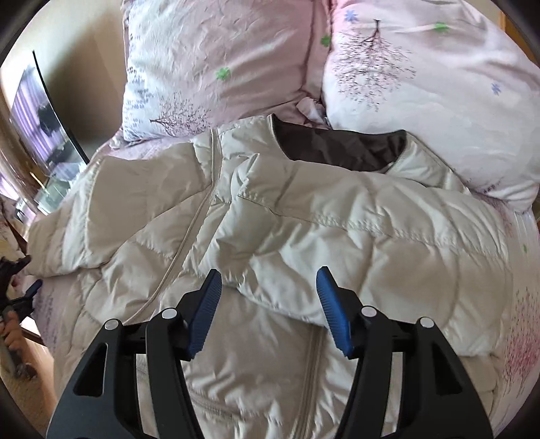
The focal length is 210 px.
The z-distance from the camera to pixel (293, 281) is 17.2 cm.
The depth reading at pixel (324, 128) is 32.0 cm.
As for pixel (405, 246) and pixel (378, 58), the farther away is pixel (378, 58).
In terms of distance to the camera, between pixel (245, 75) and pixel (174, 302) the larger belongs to pixel (245, 75).
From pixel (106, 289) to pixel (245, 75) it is 34.0 cm.
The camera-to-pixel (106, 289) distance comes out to 16.6 cm.
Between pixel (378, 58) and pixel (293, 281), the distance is 29.5 cm.
